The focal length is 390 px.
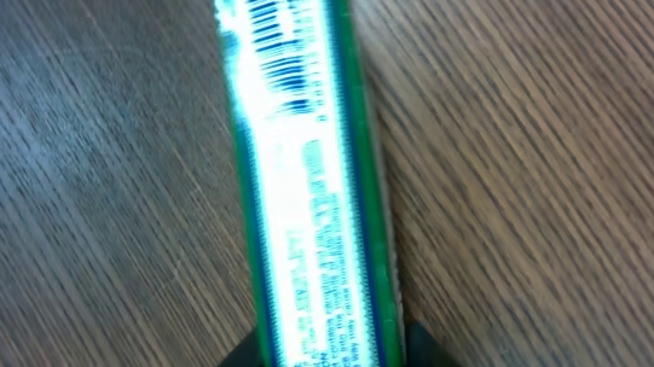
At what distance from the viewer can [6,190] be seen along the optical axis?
0.114m

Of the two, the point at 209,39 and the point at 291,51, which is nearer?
the point at 291,51

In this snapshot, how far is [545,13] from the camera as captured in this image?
9.7 cm

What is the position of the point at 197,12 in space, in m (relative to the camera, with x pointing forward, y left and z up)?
(0.109, 0.035, 0.047)

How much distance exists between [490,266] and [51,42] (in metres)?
0.135

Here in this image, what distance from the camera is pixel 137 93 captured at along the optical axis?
110mm

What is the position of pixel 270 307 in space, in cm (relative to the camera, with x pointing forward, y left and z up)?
(7.0, 1.0, -2.2)

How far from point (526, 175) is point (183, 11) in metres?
0.101

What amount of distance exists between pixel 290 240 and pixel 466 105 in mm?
59

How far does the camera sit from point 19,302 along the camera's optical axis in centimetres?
11.2

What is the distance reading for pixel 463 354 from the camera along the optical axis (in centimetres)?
9.6

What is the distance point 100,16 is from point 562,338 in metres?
0.150

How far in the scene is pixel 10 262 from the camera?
11.3 centimetres

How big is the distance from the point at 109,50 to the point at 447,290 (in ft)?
0.369

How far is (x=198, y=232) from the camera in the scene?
0.106 m

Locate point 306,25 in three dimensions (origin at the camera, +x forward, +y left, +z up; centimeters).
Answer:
(7.1, 0.4, 2.8)

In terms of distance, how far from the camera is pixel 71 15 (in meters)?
0.114

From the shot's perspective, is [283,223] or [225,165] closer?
[283,223]

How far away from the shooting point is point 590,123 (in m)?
0.095

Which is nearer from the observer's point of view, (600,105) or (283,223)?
(283,223)

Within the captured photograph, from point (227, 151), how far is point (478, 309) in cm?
7.6
